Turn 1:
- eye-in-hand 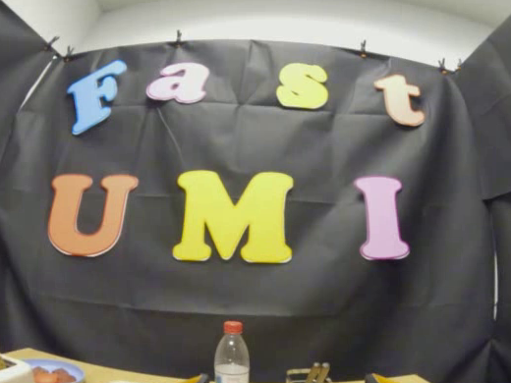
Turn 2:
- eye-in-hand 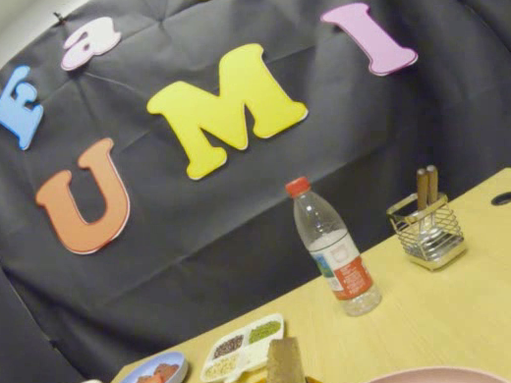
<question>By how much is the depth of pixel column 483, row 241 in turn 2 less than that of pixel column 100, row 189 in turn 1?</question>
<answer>592 mm.</answer>
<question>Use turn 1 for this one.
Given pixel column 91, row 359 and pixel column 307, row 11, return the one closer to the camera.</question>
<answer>Pixel column 91, row 359.</answer>
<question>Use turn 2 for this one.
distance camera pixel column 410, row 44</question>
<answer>Approx. 785 mm.</answer>
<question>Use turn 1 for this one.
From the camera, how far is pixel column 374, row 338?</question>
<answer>Approx. 842 mm.</answer>
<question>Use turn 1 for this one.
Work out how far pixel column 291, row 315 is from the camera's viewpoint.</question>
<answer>Approx. 857 mm.</answer>
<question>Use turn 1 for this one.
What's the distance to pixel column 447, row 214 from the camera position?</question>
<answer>Approx. 953 mm.</answer>
